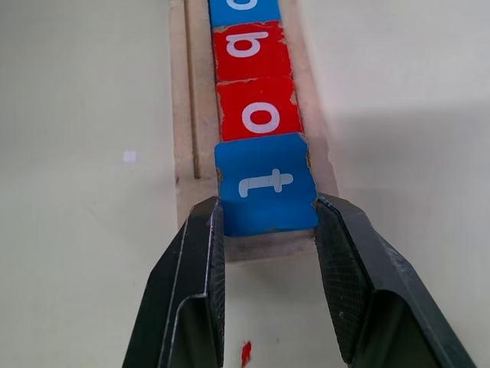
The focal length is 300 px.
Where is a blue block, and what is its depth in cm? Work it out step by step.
Pixel: (272, 202)
Edges: (260, 137), (273, 232)
Size in the image = √((273 - 260)² + (232 - 137)²) = 96 px
Real size ≈ 3.3 cm
Distance = focal length · real size / size in the image = 300 · 3.3 / 96 = 10.3 cm
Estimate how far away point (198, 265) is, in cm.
6.4
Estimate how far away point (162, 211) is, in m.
0.118
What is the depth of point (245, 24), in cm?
13.3
